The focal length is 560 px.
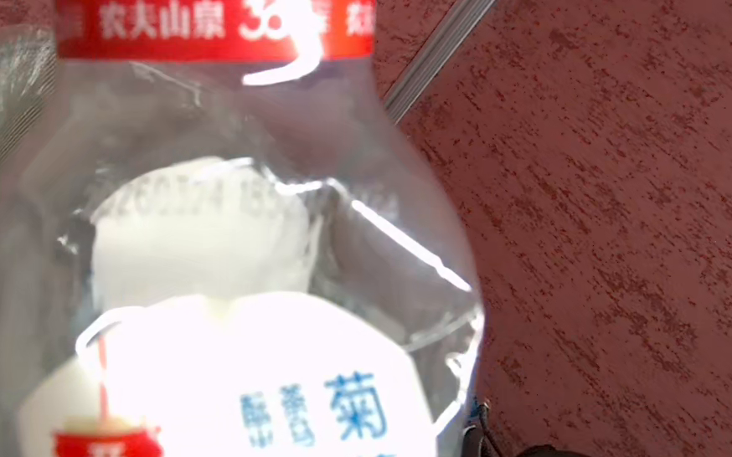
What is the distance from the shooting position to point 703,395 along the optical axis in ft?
2.447

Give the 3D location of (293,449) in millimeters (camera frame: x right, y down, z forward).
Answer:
(-7, 19, 54)

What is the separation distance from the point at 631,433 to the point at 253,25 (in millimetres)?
830

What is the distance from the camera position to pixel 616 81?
0.809 metres

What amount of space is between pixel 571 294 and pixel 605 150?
0.585 feet

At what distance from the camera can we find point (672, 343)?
764mm

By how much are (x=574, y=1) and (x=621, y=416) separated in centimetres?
50.2

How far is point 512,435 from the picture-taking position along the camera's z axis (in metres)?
0.869

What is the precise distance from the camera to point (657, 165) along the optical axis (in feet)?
2.553

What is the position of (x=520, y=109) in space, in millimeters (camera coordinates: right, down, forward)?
(206, -163, 881)

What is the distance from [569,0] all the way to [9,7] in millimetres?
720

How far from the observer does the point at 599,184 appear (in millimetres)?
816

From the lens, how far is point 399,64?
0.954m

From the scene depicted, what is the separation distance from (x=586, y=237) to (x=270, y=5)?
2.681 feet

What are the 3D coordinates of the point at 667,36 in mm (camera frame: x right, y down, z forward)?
(345, -220, 777)

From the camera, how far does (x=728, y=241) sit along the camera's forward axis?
738 millimetres

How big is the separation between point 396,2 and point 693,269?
47.8 centimetres

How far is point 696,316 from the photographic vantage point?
0.752 meters
